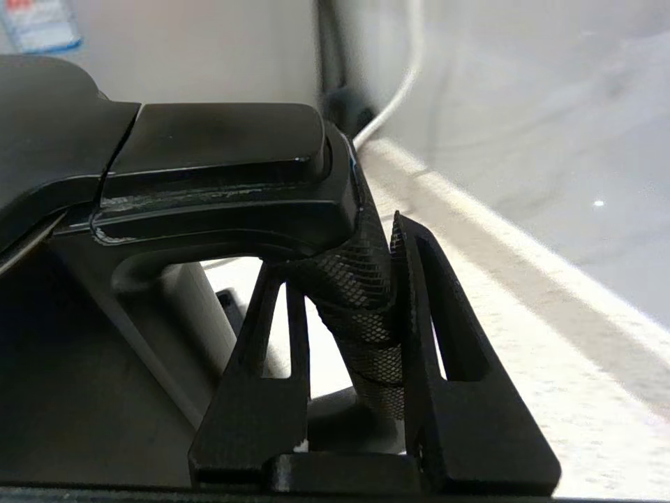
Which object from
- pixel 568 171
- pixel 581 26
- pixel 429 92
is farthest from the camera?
pixel 429 92

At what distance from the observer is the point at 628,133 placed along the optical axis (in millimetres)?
260

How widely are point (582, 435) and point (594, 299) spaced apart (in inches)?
3.51

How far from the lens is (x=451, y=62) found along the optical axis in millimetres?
365

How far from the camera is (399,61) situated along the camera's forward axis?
42.2cm

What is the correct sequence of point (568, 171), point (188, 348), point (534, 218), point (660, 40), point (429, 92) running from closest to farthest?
point (188, 348) < point (660, 40) < point (568, 171) < point (534, 218) < point (429, 92)

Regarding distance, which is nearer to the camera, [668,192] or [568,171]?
[668,192]

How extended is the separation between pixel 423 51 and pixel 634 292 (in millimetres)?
249

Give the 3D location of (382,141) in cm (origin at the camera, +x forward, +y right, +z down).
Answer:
(49.7, 5.2, -12.1)

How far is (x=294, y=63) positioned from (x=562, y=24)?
0.900 ft

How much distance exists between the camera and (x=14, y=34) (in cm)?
33.0

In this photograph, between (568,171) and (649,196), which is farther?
(568,171)

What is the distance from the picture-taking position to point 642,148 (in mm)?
256

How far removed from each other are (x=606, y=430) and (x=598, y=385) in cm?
3.3

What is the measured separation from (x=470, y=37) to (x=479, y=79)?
0.031m

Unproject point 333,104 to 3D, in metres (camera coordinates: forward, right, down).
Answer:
(0.505, -0.003, -0.165)

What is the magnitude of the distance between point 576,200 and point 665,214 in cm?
5.6

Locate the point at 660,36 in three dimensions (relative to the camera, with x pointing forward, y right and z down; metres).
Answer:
(0.230, 0.163, -0.107)

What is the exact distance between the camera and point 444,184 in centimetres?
42.9

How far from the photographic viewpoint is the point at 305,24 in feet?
1.508

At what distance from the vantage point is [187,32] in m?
0.400

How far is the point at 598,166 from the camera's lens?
0.932 ft
